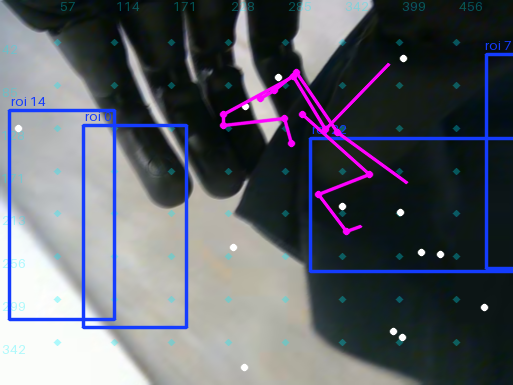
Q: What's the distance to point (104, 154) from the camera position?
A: ~0.712 metres
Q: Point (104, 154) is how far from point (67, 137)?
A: ~0.113 metres
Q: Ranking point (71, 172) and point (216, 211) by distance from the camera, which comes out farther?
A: point (71, 172)
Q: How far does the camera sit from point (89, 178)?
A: ~0.712 metres
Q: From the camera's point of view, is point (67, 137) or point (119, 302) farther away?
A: point (67, 137)
